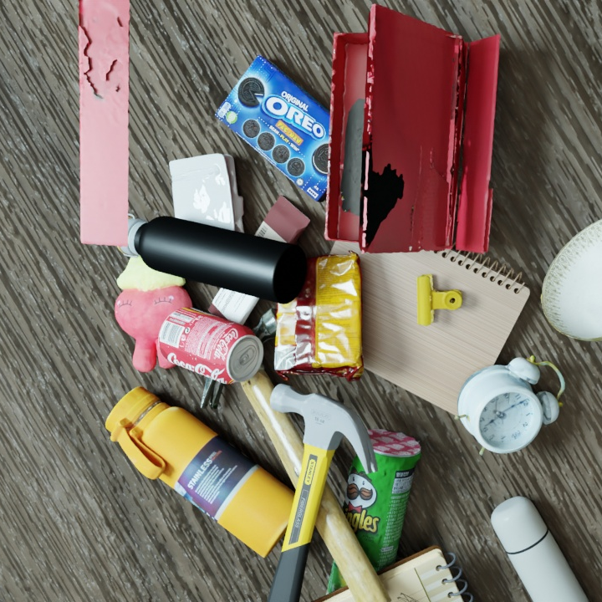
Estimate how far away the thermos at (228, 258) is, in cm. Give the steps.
Opposite edges: (128, 238), (305, 277)
Real span across the line of sight ≈ 19.1 cm
Apparent span = sqrt((305 - 128)^2 + (277 - 238)^2) = 181 px
Focal length ≈ 770 px
Distance from the camera = focal length * real span / apparent span = 770 * 19.1 / 181 = 81.3 cm
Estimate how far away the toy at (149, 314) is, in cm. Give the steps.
Opposite edges: (141, 257), (141, 371)
Real span across the line of sight ≈ 12.9 cm
Apparent span = 371 - 257 = 114 px
Distance from the camera = focal length * real span / apparent span = 770 * 12.9 / 114 = 87.1 cm
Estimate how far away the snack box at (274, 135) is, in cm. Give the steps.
Opposite edges: (220, 104), (325, 194)
Real span across the line of sight ≈ 14.9 cm
Apparent span = sqrt((325 - 220)^2 + (194 - 104)^2) = 138 px
Distance from the camera = focal length * real span / apparent span = 770 * 14.9 / 138 = 83.1 cm
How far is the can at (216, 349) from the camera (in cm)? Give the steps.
Opposite edges: (159, 329), (261, 364)
Real span across the line of sight ≈ 11.5 cm
Apparent span = sqrt((261 - 159)^2 + (364 - 329)^2) = 108 px
Distance from the camera = focal length * real span / apparent span = 770 * 11.5 / 108 = 82.0 cm
